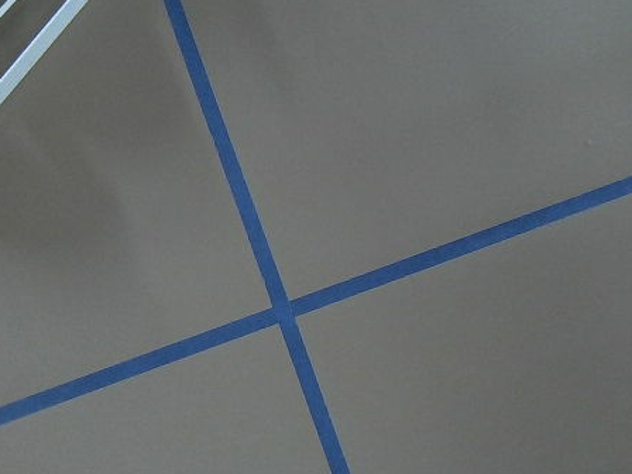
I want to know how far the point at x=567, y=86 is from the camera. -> 38.8 centimeters
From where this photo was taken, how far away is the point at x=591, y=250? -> 37.7 centimeters
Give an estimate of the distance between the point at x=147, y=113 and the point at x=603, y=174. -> 27.3 centimeters
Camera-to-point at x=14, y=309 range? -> 39.2 centimeters
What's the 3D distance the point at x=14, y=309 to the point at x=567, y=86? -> 35.1 centimeters
